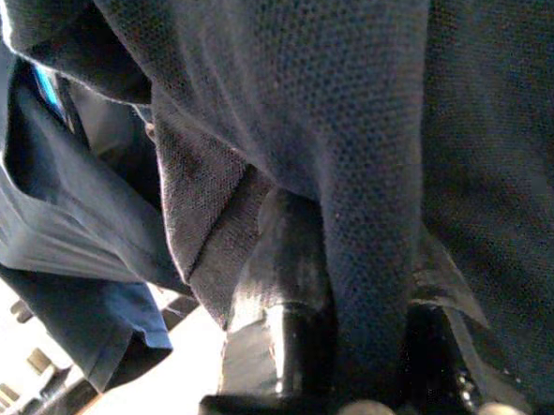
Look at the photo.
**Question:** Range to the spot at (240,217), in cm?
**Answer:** 10.7 cm.

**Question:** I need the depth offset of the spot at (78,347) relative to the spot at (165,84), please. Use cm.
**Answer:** 39.2 cm.

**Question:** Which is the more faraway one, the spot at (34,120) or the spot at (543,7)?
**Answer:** The spot at (34,120).

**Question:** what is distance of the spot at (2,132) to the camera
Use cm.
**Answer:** 25.8 cm.

